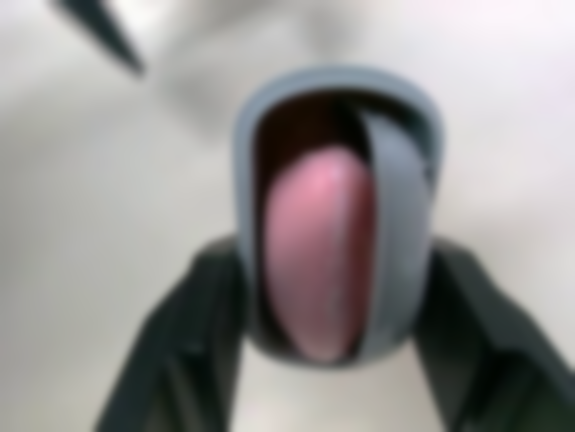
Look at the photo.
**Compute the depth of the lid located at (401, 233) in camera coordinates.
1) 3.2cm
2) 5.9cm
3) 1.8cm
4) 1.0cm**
2

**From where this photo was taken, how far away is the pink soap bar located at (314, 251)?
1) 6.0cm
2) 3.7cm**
1

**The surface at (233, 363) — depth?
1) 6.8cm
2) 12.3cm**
1

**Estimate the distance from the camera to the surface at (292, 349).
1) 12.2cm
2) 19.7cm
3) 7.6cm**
3

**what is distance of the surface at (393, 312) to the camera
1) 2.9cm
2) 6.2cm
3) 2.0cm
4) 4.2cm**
2

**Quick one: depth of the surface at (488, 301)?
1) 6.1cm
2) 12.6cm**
1

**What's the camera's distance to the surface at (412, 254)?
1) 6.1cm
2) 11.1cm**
1

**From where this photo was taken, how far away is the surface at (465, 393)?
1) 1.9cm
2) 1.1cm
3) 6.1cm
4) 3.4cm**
3

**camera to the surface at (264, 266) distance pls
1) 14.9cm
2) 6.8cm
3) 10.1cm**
2

